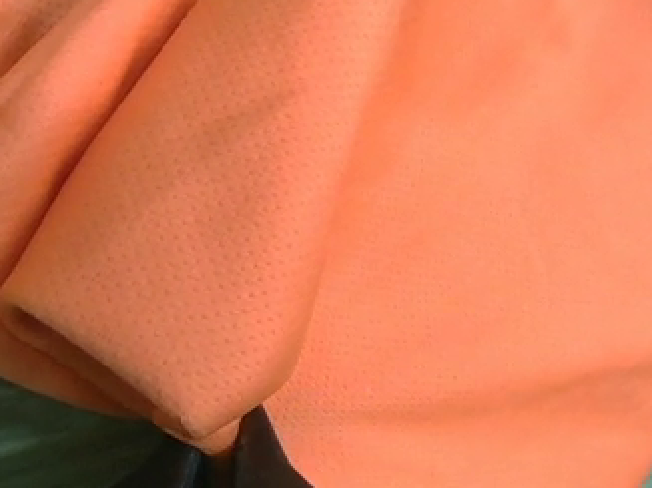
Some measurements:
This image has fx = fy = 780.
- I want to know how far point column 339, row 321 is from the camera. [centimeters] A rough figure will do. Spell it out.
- sixteen centimetres
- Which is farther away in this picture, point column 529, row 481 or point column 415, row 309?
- point column 529, row 481
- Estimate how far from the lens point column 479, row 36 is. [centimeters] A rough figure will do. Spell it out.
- eighteen centimetres
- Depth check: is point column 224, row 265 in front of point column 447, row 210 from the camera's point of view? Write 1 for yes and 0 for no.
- 1
